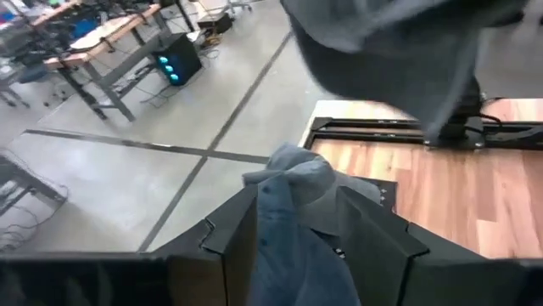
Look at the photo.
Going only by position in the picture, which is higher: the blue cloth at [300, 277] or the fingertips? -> the fingertips
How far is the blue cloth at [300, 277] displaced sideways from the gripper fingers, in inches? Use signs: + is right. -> 1.0
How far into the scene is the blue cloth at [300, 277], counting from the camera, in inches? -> 13.8
